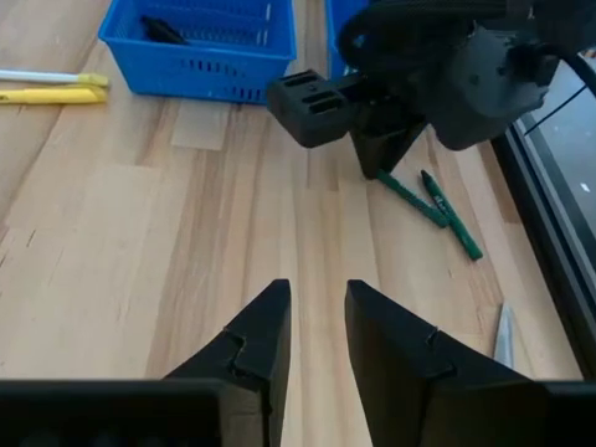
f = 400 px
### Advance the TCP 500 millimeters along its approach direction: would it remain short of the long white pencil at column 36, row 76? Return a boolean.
False

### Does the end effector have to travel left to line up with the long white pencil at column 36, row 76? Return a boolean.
True

